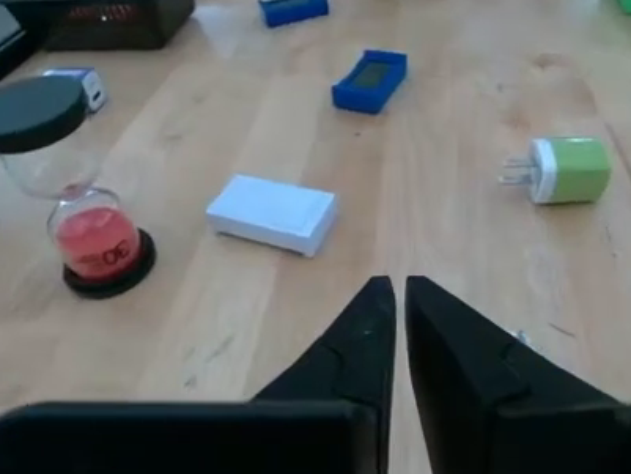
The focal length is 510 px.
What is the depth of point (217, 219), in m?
0.267
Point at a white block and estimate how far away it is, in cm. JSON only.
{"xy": [265, 211], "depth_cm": 26.2}
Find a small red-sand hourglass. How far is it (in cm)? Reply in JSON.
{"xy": [22, 120], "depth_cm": 19.0}
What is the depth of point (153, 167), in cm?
32.7
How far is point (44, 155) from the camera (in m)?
0.200
